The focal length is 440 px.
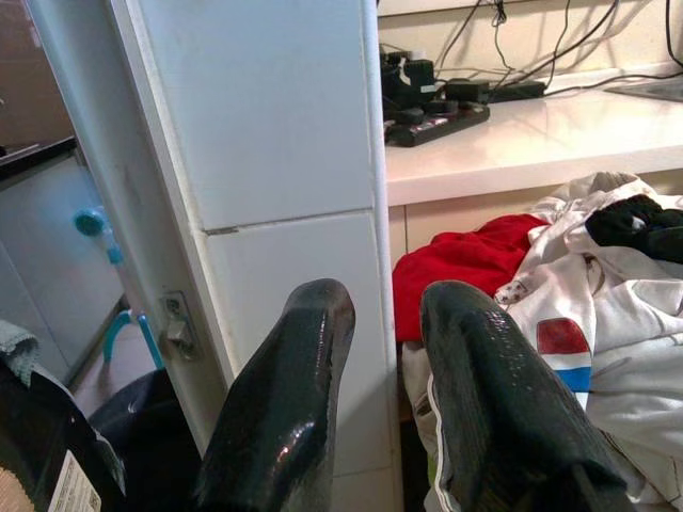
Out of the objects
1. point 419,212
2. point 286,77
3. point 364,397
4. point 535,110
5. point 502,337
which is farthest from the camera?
point 535,110

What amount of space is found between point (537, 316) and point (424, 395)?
11.0 centimetres

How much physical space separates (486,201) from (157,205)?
0.419 m

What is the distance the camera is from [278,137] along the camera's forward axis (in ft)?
0.894

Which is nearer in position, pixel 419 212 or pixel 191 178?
pixel 191 178

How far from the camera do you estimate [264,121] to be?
26.6 cm

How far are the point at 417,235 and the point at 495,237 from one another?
136 millimetres

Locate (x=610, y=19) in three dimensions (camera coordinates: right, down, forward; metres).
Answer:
(0.563, -0.504, 0.906)

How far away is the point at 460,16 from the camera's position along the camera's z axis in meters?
0.886

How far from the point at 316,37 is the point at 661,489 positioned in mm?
339

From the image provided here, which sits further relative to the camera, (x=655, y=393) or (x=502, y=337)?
(x=655, y=393)

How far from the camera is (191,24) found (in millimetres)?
235

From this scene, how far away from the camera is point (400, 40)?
2.939 ft

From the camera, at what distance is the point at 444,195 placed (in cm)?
55.2

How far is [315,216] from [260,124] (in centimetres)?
7.2

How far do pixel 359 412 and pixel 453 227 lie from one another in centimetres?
28.2

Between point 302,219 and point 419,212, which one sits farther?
point 419,212

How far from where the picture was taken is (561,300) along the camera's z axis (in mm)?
307

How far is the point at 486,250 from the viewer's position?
0.431 metres

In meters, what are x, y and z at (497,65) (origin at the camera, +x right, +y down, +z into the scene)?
(0.333, -0.418, 0.935)

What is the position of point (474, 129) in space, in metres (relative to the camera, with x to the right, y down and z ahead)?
(0.214, -0.212, 0.714)

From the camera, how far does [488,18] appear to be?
0.893 meters

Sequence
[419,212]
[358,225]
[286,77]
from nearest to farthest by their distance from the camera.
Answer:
[286,77]
[358,225]
[419,212]
